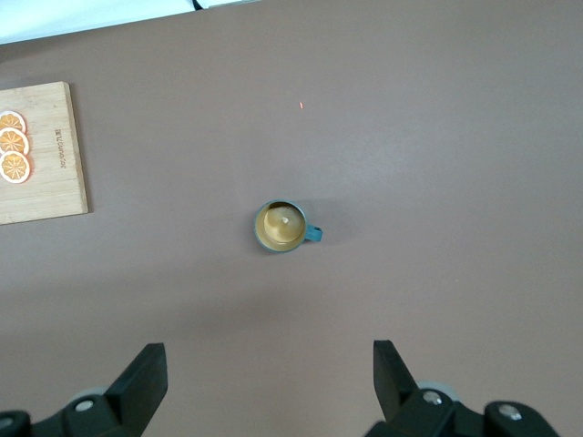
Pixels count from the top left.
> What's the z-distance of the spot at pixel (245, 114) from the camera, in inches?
24.1
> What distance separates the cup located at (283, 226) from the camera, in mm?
621
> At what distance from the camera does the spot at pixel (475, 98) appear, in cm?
59.1
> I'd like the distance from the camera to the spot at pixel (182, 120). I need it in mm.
619
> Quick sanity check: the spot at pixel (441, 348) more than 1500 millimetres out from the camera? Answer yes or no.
no
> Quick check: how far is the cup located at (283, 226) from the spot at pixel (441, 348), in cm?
35.5
